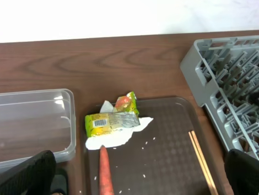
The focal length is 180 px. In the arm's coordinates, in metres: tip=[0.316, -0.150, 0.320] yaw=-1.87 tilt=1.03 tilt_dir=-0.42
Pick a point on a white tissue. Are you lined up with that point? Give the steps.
White tissue: pixel (120, 139)
Spot straight below the gripper: (108, 194)
Gap right in the image ≈ 0.016 m
Gap up in the image ≈ 0.113 m
Image right, in the arm's axes = (cos(yaw), sin(yaw)) = (cos(-1.87), sin(-1.87)) = (-0.295, -0.956)
Image up, in the arm's axes = (-sin(yaw), cos(yaw)) = (0.956, -0.295)
Move = gap right × image right + gap up × image up = 0.016 × (-0.295, -0.956) + 0.113 × (0.956, -0.295) = (0.103, -0.049) m
New position = tip + move = (0.316, -0.150) + (0.103, -0.049) = (0.419, -0.199) m
Length of the move = √(0.103² + (-0.049)²) = 0.114 m
Lined up (within 0.02 m)? 0.114 ≥ 0.02, so no
